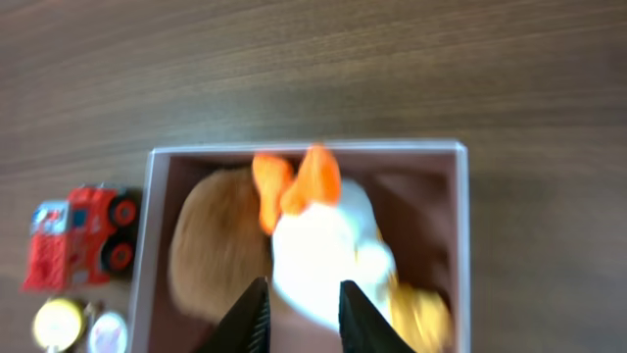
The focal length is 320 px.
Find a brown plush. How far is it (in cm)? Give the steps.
Position in the image: (220, 258)
Edges: (170, 248), (269, 242)
Size in pixels = √((269 − 170)² + (248 − 242)²) = 99 px
Real size ≈ 6.3 cm
Depth = focal length × real size ÷ size in pixels = 320 × 6.3 ÷ 99 = 20.4 cm
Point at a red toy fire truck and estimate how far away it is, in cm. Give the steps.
Position in the image: (81, 226)
Edges: (79, 285), (82, 186)
Size in pixels = √((82 − 79)² + (285 − 186)²) = 99 px
Real size ≈ 9.1 cm
Depth = focal length × real size ÷ size in pixels = 320 × 9.1 ÷ 99 = 29.4 cm
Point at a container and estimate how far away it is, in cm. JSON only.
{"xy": [409, 173], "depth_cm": 24.3}
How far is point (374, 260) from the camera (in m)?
0.182
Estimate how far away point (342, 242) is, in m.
0.184
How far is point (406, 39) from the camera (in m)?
0.261
